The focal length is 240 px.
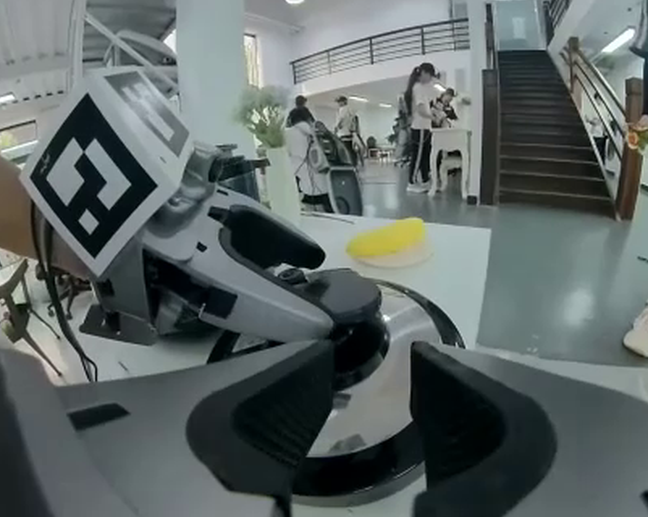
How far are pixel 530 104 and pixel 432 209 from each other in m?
2.471

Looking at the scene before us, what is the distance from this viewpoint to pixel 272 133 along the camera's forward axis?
1.664 ft

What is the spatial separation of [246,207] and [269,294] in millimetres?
87

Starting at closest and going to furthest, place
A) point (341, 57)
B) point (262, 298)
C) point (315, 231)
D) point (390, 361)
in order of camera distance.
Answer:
point (262, 298), point (390, 361), point (315, 231), point (341, 57)

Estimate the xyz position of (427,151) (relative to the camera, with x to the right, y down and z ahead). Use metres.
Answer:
(1.182, -1.248, 2.493)

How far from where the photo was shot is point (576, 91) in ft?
6.079

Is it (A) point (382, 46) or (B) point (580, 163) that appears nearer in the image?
(B) point (580, 163)

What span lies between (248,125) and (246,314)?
0.494 metres

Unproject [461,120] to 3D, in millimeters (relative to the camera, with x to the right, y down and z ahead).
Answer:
(1425, -1460, 2066)

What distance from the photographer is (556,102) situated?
2.021 m

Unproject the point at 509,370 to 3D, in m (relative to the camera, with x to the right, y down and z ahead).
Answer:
(0.055, 0.037, 0.061)

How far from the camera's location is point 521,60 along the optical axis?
2811 mm

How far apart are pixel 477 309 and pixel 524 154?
2889 mm

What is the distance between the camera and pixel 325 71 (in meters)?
5.754

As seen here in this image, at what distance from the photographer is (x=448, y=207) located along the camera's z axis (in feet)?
6.943

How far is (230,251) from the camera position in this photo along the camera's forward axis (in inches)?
5.78

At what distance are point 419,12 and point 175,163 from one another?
7239mm

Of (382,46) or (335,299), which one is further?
(382,46)

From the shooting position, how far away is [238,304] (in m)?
0.137

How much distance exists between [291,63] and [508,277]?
7.970 m

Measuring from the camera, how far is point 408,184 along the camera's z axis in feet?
9.557

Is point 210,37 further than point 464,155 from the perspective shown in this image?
No

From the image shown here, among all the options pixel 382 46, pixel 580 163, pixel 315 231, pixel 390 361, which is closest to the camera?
pixel 390 361
